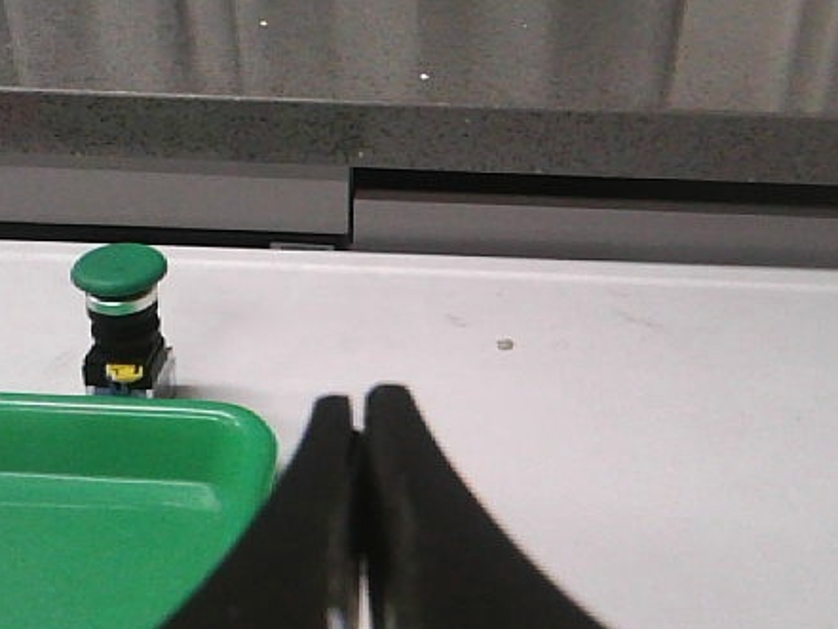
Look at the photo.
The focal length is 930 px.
**quick check: the green button left or right of the tool tip
Reply in plain English.**
Left, as far as I can tell.

**How far forward along the approach axis does the green button sit relative to the gripper's fingertips? Reply in plain English.**
24.9 centimeters or so.

